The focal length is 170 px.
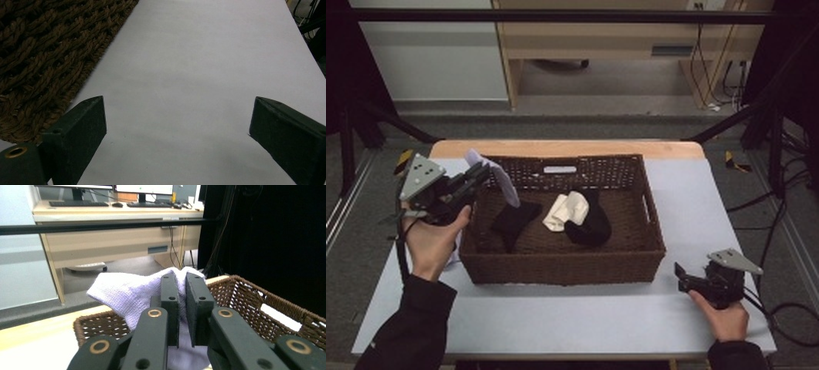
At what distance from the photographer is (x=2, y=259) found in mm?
1088

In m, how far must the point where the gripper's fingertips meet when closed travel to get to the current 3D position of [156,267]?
2.04

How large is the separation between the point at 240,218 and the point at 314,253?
2.026 ft

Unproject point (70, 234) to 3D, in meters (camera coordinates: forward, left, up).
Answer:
(1.238, 0.693, 0.319)

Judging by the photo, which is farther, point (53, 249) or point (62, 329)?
point (53, 249)

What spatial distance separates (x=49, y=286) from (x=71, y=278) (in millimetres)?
492

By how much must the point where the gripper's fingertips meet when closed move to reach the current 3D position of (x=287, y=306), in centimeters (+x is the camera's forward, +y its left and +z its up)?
(22.5, -24.5, -5.1)

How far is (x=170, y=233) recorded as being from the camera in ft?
5.42

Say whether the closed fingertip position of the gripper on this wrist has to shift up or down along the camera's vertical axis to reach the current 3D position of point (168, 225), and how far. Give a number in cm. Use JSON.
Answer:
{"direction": "up", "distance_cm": 39.3}

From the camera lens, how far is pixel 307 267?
1126 mm

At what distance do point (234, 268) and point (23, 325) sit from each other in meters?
1.63

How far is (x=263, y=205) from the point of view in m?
1.29

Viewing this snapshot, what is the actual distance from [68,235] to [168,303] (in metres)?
1.39

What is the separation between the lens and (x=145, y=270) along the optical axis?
2.05m

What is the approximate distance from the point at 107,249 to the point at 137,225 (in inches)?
17.32

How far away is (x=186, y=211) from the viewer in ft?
5.13

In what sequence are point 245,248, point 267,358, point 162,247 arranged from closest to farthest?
point 267,358 < point 245,248 < point 162,247

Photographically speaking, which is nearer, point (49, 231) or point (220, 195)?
point (49, 231)

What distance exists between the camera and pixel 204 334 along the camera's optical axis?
0.08m

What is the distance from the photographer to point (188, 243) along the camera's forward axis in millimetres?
1816

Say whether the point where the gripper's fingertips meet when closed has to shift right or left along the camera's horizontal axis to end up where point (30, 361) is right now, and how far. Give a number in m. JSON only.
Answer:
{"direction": "left", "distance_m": 0.269}

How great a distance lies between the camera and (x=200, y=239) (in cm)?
166.3

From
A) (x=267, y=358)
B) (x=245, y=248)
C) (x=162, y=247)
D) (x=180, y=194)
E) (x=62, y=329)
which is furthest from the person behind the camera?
(x=180, y=194)

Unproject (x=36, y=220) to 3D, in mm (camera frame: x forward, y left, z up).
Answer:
(1061, 813, 363)

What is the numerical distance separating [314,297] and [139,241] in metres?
1.39

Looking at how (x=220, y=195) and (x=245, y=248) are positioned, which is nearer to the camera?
(x=220, y=195)

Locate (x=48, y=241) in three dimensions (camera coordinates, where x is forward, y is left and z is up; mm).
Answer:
(1184, 818, 262)
